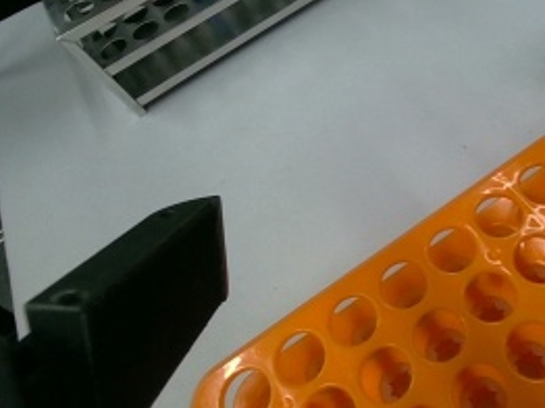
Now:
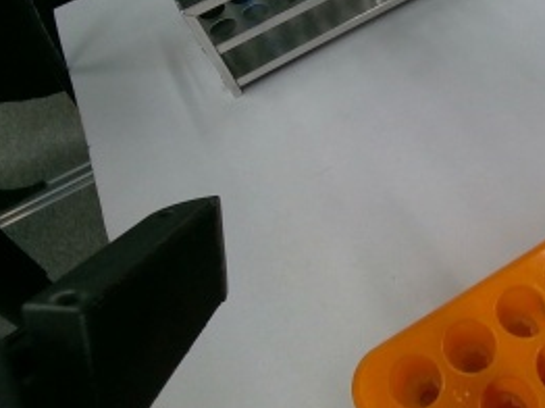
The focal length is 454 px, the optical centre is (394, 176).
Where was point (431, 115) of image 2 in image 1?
[323, 121]
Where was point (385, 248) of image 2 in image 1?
[270, 259]
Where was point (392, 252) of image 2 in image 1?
[275, 263]
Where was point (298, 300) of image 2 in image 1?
hidden
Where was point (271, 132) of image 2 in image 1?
[171, 149]
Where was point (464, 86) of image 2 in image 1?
[357, 88]
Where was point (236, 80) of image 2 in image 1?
[135, 99]
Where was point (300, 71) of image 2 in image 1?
[202, 85]
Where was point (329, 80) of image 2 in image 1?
[229, 92]
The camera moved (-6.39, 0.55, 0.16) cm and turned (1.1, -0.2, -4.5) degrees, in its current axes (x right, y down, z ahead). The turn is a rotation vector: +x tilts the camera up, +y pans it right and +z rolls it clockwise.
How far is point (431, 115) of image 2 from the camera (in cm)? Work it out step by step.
In image 1: (323, 121)
Lens distortion: small
Without the rotation = (323, 121) rotated by (-1.1, 0.2, 4.5) degrees = (329, 125)
Disparity in x = 329 - 431 = -102 px
Pixels from centre = 329 - 394 = -65 px
Depth = (focal length * move right - pixels from centre * move ahead) / disparity = (454 * (-6.39) - (-65) * 0.16) / (-102) = (-2901.06 - (-10.4)) / (-102) = -2890.66 / (-102) = 28.3 cm
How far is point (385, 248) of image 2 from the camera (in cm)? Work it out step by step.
In image 1: (270, 259)
Lens distortion: small
Without the rotation = (270, 259) rotated by (-1.1, 0.2, 4.5) degrees = (265, 258)
Disparity in x = 265 - 385 = -120 px
Pixels from centre = 265 - 394 = -129 px
Depth = (focal length * move right - pixels from centre * move ahead) / disparity = (454 * (-6.39) - (-129) * 0.16) / (-120) = (-2901.06 - (-20.64)) / (-120) = -2880.42 / (-120) = 24.0 cm
